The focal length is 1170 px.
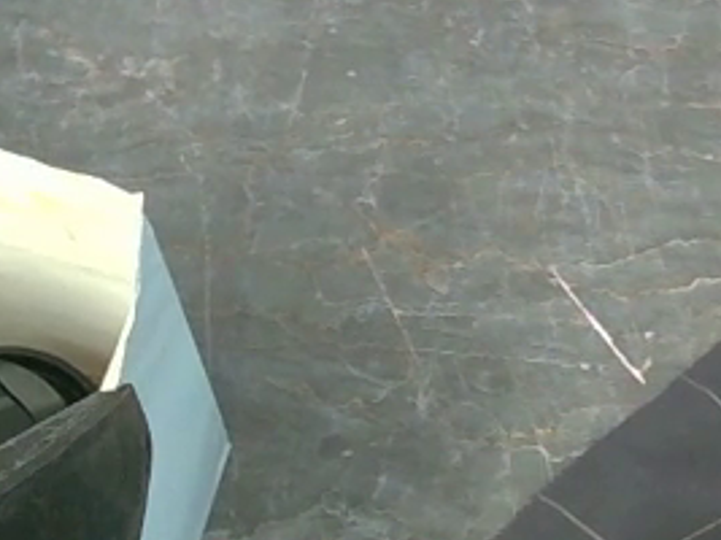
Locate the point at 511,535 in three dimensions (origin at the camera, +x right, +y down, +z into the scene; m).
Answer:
(0.066, 0.114, 0.494)

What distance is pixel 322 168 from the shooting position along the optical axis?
22.14 inches

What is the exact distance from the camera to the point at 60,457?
0.123 meters

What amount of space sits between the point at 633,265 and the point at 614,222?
24 millimetres

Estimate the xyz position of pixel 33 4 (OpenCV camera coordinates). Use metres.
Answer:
(-0.158, -0.130, 0.594)

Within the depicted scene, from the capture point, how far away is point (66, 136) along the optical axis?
56.7cm

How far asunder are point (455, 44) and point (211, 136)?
0.426 ft

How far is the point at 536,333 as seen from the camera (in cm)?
53.3

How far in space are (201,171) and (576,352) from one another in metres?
0.195

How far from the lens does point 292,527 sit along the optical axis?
1.640ft

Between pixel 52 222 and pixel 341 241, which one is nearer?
pixel 52 222

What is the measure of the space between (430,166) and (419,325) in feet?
0.267

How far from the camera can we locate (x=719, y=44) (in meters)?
0.593

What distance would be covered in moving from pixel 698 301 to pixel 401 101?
0.570 feet

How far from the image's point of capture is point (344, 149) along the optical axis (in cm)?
56.6

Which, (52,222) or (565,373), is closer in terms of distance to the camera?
(52,222)

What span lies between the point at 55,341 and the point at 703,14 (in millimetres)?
376

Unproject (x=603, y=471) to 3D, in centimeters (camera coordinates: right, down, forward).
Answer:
(10.7, 8.8, 50.1)

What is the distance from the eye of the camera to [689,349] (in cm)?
53.1

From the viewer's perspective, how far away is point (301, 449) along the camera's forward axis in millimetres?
512
